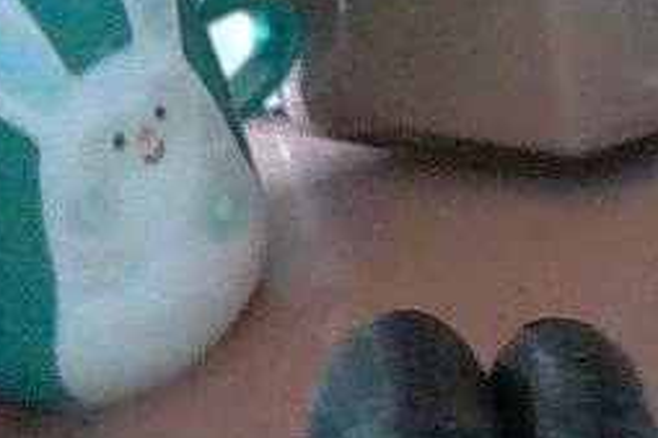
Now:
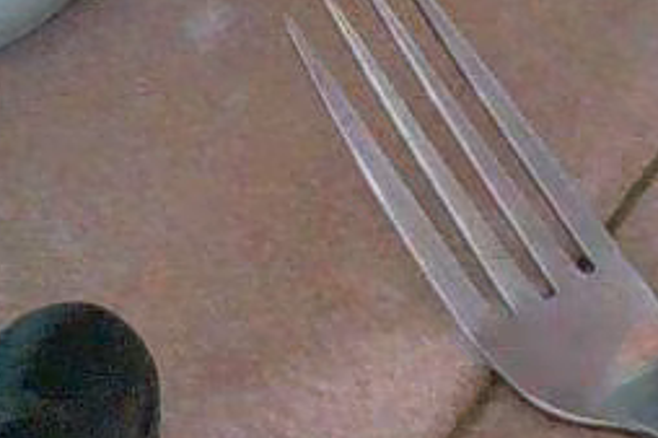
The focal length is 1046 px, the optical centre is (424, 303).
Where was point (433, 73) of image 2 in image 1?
hidden
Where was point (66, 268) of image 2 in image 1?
out of view
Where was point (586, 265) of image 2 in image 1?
out of view
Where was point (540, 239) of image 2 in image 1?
out of view
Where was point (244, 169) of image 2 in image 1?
out of view
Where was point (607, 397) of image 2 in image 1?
out of view
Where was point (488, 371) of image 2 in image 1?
out of view
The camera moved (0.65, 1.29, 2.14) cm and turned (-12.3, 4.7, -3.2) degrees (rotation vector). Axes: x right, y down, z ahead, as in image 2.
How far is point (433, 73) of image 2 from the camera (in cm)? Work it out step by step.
In image 1: hidden, so can't triangulate
Depth by eye: about 15.7 cm
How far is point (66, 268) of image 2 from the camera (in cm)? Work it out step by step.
In image 1: out of view, so can't triangulate
Depth by eye: about 14.6 cm
